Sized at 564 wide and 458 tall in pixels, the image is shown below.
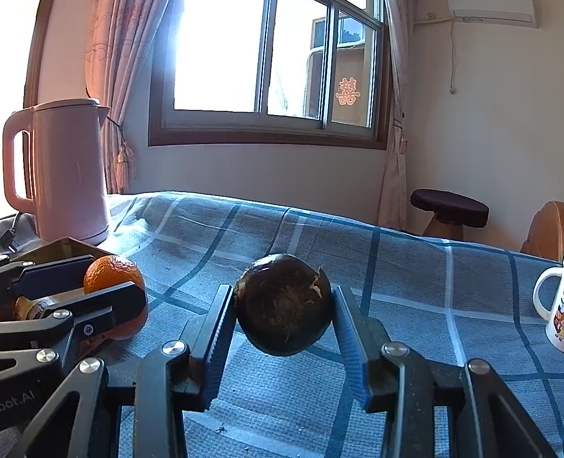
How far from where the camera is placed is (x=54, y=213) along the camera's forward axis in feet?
1.106

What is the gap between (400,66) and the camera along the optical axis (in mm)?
1856

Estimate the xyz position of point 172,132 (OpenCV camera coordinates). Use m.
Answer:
(-0.464, -0.405, 1.115)

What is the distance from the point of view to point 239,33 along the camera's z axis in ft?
4.045

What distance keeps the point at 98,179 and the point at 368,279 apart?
0.420 metres

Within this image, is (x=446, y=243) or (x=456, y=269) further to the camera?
(x=446, y=243)

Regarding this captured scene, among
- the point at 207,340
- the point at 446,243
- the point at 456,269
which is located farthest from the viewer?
the point at 446,243

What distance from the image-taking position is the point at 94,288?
125 millimetres

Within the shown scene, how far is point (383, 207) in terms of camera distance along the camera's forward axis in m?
2.313

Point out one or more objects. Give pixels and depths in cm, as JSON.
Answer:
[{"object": "tin", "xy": [62, 247], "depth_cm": 29.0}, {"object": "cloth", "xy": [419, 279], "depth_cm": 32.1}, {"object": "dark fruit", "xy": [283, 310], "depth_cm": 10.8}]

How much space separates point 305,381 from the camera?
202mm

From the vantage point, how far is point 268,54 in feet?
4.404

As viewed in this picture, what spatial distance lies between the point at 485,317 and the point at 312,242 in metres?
0.246

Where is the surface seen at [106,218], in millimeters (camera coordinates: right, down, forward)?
(-290, -15, 415)

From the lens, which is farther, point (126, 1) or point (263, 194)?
point (263, 194)

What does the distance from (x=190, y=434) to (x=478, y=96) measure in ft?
8.424

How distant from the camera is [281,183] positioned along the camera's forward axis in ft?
5.266

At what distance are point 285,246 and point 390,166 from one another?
2.099m
